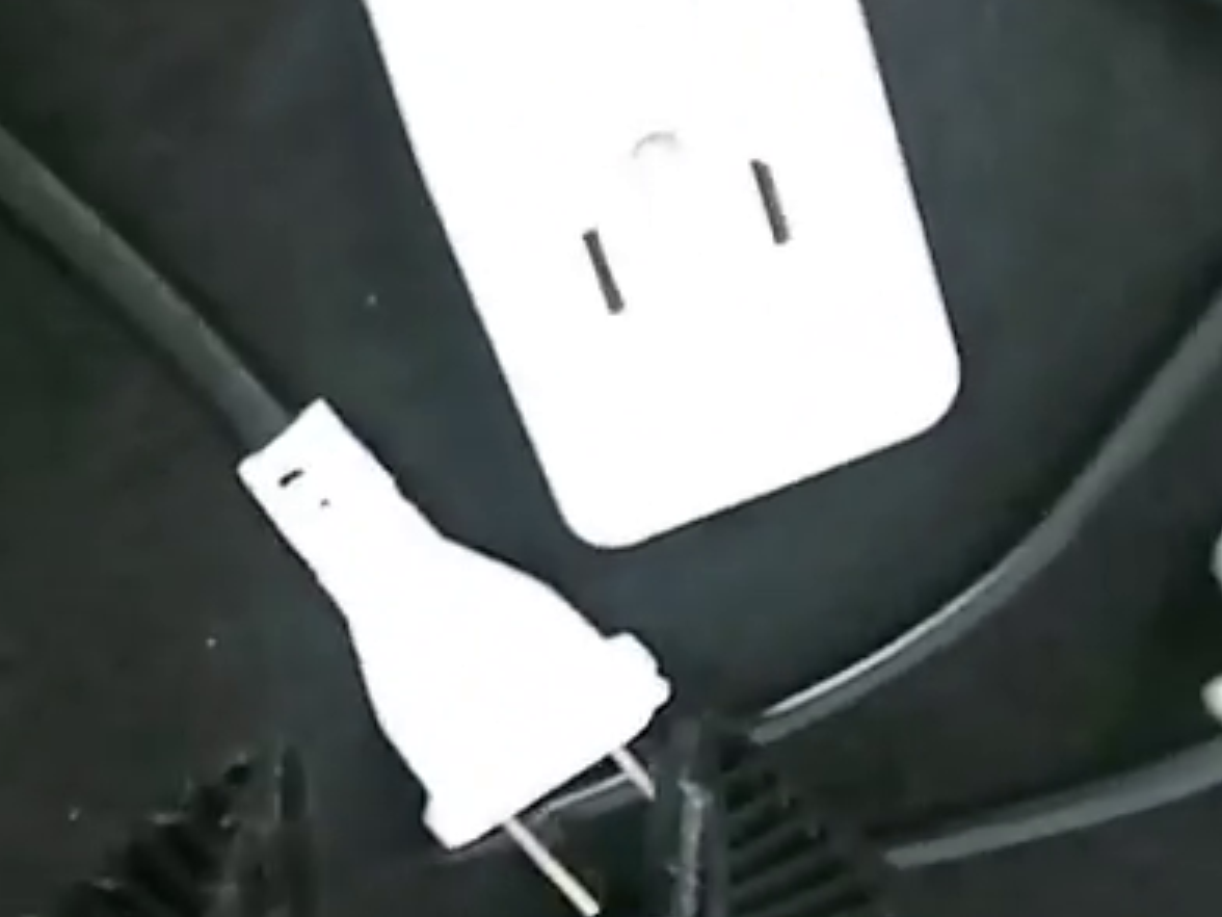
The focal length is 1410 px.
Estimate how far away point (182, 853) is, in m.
0.113
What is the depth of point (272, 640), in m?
0.136
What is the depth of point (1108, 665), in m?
0.140
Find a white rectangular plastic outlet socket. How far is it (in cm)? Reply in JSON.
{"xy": [653, 182], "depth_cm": 10.2}
